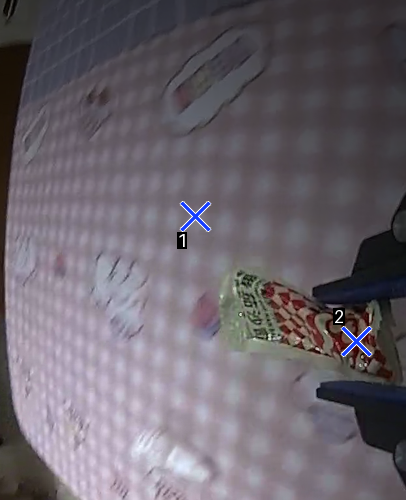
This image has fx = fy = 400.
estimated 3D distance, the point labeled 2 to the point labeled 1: 6.3 in
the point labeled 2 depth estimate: 4.7 in
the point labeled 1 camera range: 10.3 in
